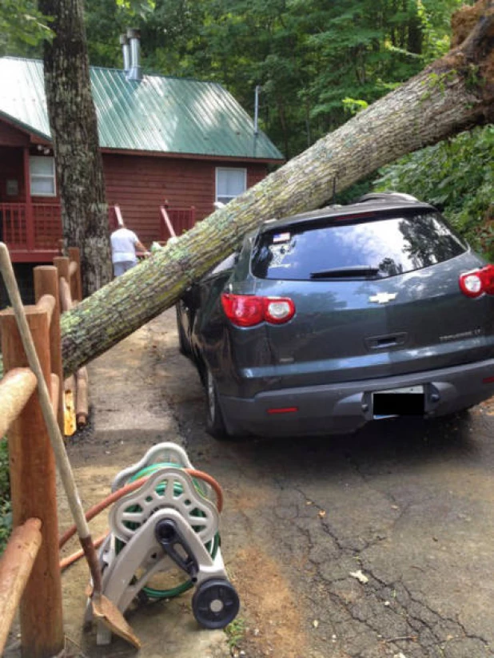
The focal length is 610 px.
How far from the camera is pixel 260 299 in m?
4.00

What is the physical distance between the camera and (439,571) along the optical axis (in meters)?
3.02

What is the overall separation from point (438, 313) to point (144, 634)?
2.63 meters

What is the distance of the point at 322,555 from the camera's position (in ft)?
10.6

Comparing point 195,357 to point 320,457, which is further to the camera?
point 195,357

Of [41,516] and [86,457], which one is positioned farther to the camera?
[86,457]

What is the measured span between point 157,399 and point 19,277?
11758 millimetres

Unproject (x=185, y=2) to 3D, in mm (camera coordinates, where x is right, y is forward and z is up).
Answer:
(-2860, 28297, 15077)

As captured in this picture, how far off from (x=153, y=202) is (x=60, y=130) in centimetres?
986

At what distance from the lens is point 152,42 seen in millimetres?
30094

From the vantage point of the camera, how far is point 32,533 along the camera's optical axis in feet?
6.88

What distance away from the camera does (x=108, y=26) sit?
28906 millimetres

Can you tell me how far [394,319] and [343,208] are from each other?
1000 millimetres

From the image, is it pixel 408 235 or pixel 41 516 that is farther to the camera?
pixel 408 235

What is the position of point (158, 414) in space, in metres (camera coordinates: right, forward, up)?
(-0.81, 5.60, -0.79)

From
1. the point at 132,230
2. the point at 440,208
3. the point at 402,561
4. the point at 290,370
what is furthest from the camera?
the point at 132,230

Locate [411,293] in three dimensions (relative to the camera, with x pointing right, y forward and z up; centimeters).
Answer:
(108, 401, 23)

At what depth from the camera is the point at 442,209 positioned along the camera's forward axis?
9.35 m

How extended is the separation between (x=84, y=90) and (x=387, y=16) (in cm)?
1514

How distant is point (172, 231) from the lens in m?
15.6

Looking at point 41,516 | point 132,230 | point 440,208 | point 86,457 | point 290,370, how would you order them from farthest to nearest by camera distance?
point 132,230, point 440,208, point 86,457, point 290,370, point 41,516

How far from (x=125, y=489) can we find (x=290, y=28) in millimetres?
24854

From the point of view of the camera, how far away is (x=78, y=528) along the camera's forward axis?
7.43ft
